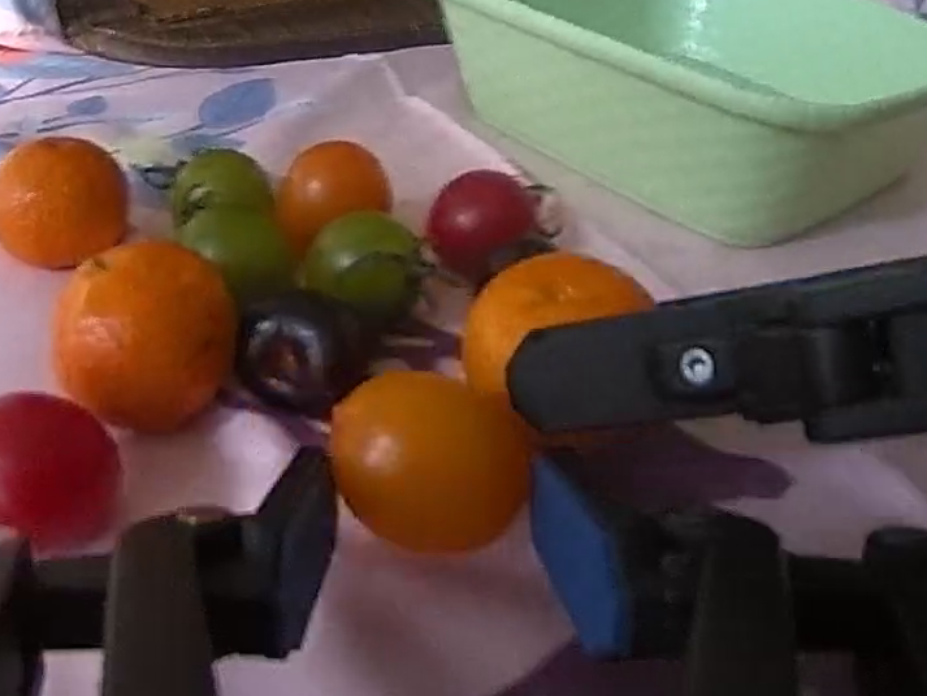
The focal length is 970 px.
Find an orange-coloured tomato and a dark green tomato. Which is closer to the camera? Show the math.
Orange-coloured tomato: at (428, 463), depth ≈ 13.8 cm
Dark green tomato: at (306, 346), depth ≈ 19.0 cm
Comparison: 13.8 < 19.0
Closer: orange-coloured tomato
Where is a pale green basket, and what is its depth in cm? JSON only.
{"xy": [746, 99], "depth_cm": 23.8}
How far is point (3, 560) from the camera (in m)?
0.086
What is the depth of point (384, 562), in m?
0.167
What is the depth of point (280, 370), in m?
0.191
